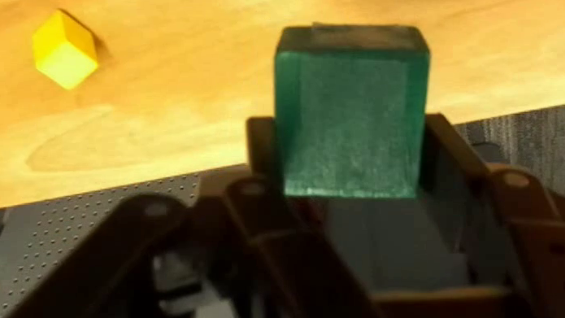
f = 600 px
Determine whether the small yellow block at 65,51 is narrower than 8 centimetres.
Yes.
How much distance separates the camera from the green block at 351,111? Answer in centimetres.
Depth: 14.4 centimetres.
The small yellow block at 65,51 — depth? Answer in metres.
0.300 metres from the camera.
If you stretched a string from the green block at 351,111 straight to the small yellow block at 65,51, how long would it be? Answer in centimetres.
Just about 20.3 centimetres.
